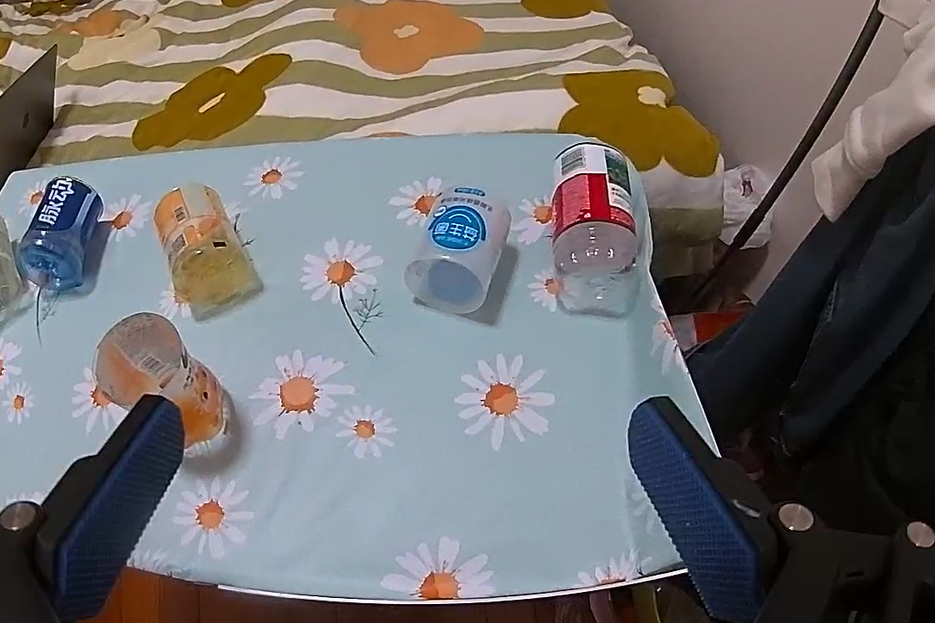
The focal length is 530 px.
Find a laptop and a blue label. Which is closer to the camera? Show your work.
Laptop: at (20, 117), depth ≈ 78.0 cm
Blue label: at (455, 227), depth ≈ 35.2 cm
Depths: 35.2 < 78.0
Closer to the camera: blue label
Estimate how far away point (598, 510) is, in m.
0.280
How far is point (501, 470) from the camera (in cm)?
30.5
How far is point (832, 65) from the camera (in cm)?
55.2
